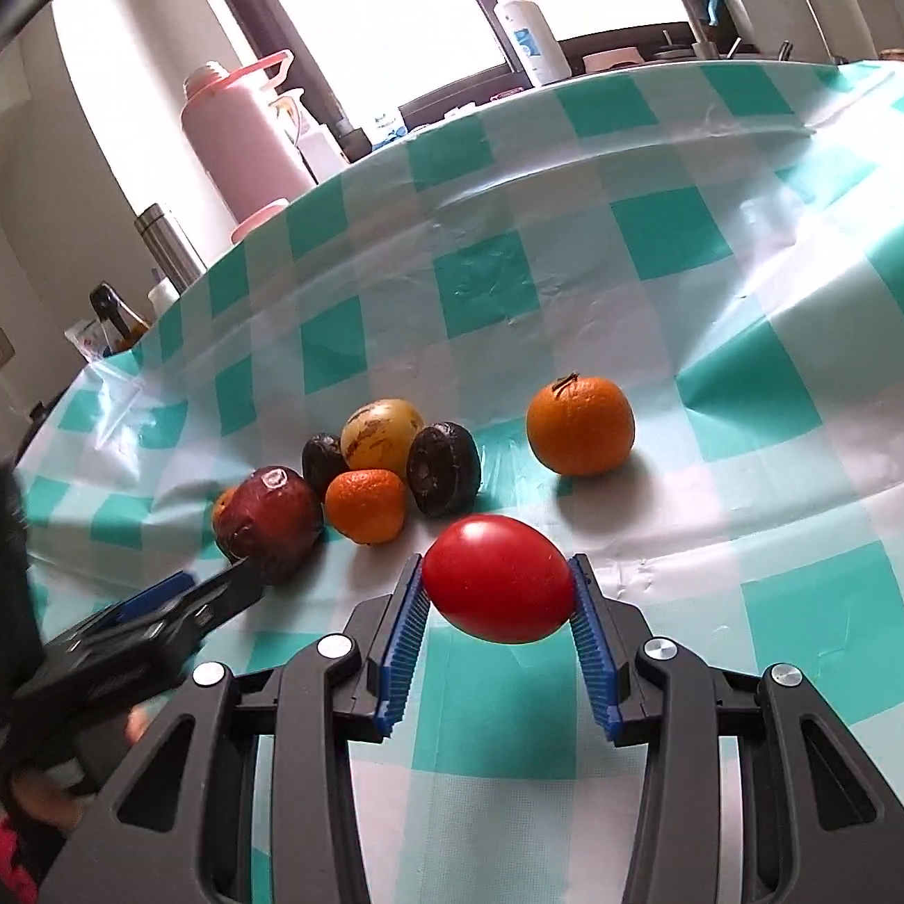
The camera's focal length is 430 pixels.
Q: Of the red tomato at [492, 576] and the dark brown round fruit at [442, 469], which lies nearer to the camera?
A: the red tomato
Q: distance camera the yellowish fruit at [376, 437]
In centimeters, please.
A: 20 centimeters
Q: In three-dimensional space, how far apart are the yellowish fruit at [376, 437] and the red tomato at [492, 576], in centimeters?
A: 13 centimeters
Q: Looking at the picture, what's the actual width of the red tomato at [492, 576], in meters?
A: 0.04 meters
